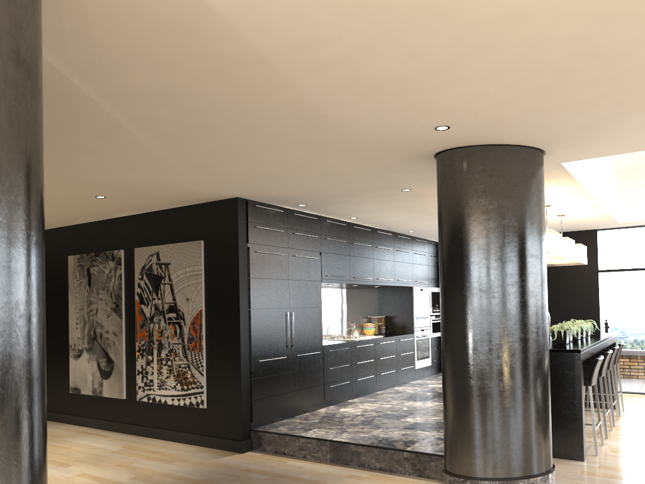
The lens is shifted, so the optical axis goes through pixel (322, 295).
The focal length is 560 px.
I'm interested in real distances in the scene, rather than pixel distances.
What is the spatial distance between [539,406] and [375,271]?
176 inches

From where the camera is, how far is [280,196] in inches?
237

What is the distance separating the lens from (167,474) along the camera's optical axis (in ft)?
17.1

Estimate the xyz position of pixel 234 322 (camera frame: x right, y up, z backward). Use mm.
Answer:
(-952, -291, -5984)

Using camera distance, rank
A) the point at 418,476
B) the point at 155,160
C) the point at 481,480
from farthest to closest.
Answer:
the point at 418,476
the point at 155,160
the point at 481,480

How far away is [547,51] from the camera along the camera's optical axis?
8.76 ft

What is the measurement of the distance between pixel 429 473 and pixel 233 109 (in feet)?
11.3

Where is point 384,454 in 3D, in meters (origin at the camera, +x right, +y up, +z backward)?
(0.57, -1.47, -5.14)

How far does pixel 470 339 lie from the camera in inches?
166

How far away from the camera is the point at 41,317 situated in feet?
4.77

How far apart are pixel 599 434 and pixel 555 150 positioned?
3633 millimetres

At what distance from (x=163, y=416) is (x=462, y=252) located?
416 centimetres

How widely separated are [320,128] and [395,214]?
3.76 metres

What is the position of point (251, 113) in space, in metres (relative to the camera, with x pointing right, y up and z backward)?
(-0.44, 1.12, -3.43)

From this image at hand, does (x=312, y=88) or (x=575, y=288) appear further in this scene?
(x=575, y=288)

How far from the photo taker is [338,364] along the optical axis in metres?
7.52

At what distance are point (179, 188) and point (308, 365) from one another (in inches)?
107

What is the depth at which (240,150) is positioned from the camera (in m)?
4.23

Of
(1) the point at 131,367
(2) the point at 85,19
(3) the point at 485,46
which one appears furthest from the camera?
(1) the point at 131,367

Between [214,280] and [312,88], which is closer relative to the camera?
[312,88]

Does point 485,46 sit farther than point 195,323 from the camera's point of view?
No

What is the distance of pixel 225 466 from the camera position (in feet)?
17.8

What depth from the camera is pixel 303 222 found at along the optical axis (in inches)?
273
